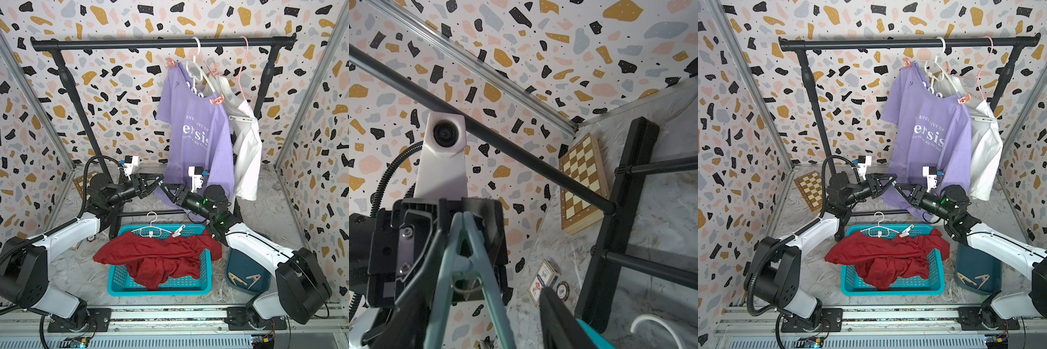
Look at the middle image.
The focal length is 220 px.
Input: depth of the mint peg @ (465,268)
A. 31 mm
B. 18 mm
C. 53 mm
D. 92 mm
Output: D.
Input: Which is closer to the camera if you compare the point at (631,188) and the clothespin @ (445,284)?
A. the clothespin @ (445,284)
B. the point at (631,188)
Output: A.
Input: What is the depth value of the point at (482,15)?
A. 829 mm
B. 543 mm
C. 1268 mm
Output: B.
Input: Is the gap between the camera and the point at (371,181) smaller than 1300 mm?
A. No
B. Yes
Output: B.
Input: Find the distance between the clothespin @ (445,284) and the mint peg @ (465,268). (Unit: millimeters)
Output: 10 mm.
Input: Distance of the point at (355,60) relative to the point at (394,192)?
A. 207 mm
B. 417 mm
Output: B.
